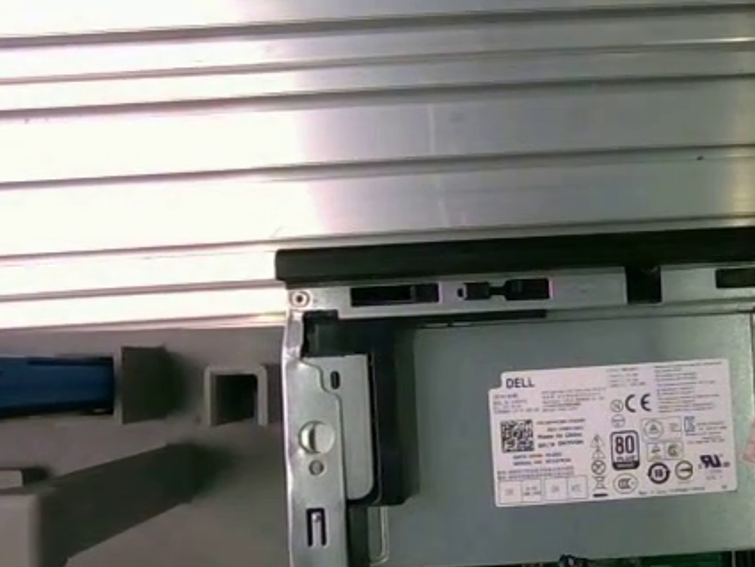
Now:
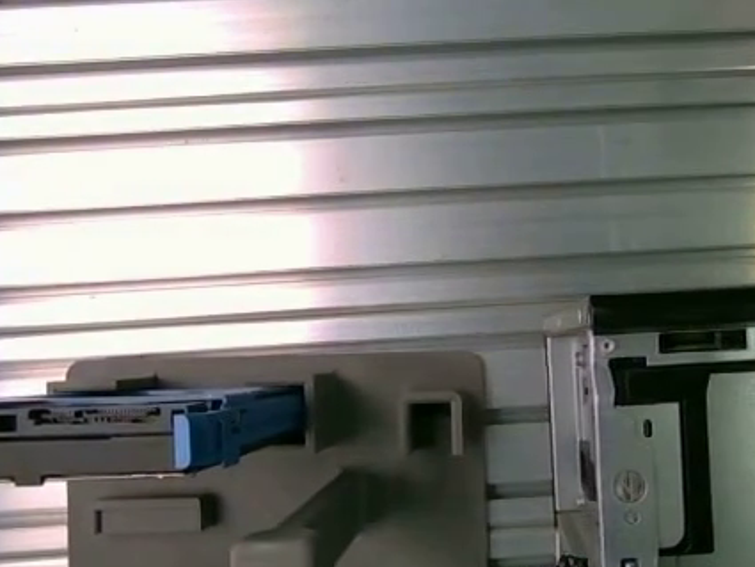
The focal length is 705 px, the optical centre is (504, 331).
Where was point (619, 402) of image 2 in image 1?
[305, 354]
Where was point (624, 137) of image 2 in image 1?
[455, 115]
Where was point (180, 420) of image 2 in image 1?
out of view
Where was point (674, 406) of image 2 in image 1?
[362, 358]
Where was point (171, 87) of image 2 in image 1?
[7, 67]
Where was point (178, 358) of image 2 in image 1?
[11, 333]
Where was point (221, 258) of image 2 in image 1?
[55, 235]
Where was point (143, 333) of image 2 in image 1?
out of view
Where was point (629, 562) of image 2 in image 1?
[315, 512]
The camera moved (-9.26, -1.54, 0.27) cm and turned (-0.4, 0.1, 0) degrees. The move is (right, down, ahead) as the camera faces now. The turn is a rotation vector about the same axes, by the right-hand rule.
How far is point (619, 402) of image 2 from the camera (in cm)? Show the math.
Match in image 1: (305, 354)
Lens distortion: small
Without the rotation = (305, 354) rotated by (0.4, -0.1, 0) degrees = (304, 349)
Disparity in x = 304 − 619 = -315 px
Pixels from centre = 304 − 504 = -200 px
Depth = (focal length × move right − pixels from centre × move ahead) ÷ disparity = (705 × (-9.26) − (-200) × 0.27) ÷ (-315) = (-6528.3 − (-54)) ÷ (-315) = -6474.3 ÷ (-315) = 20.6 cm
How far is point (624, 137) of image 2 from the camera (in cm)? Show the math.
Match in image 1: (455, 115)
Lens distortion: small
Without the rotation = (455, 115) rotated by (0.4, -0.1, 0) degrees = (454, 110)
Disparity in x = 454 − 624 = -170 px
Pixels from centre = 454 − 504 = -50 px
Depth = (focal length × move right − pixels from centre × move ahead) ÷ disparity = (705 × (-9.26) − (-50) × 0.27) ÷ (-170) = (-6528.3 − (-13.5)) ÷ (-170) = -6514.8 ÷ (-170) = 38.3 cm
